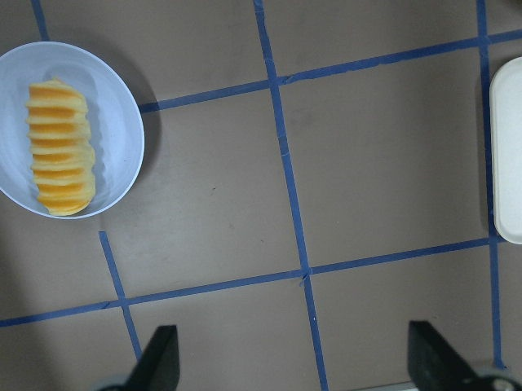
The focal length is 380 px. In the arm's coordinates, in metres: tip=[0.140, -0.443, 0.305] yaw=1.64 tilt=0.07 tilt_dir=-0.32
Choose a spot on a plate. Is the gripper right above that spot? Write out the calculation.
Plate: at (38, 61)
Spot straight below the gripper: (279, 198)
Error right in the image: about -0.267 m
Error up in the image: about 0.168 m
Image right, in the arm's axes = (cos(yaw), sin(yaw)) = (cos(1.64), sin(1.64)) = (-0.069, 0.998)
Image up, in the arm's axes = (-sin(yaw), cos(yaw)) = (-0.998, -0.069)
Move = error right * image right + error up * image up = -0.267 * (-0.069, 0.998) + 0.168 * (-0.998, -0.069) = (-0.149, -0.278) m
New position = tip + move = (0.140, -0.443) + (-0.149, -0.278) = (-0.009, -0.721) m
Distance to move = sqrt((-0.149)^2 + (-0.278)^2) = 0.315 m
Lined up (within 0.02 m)? 0.315 >= 0.02, so no
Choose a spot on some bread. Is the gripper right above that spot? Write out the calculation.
Bread: at (62, 151)
Spot straight below the gripper: (279, 198)
Error right in the image: about -0.237 m
Error up in the image: about 0.068 m
Image right, in the arm's axes = (cos(yaw), sin(yaw)) = (cos(1.64), sin(1.64)) = (-0.069, 0.998)
Image up, in the arm's axes = (-sin(yaw), cos(yaw)) = (-0.998, -0.069)
Move = error right * image right + error up * image up = -0.237 * (-0.069, 0.998) + 0.068 * (-0.998, -0.069) = (-0.052, -0.241) m
New position = tip + move = (0.140, -0.443) + (-0.052, -0.241) = (0.088, -0.684) m
Distance to move = sqrt((-0.052)^2 + (-0.241)^2) = 0.247 m
Lined up (within 0.02 m)? 0.247 >= 0.02, so no
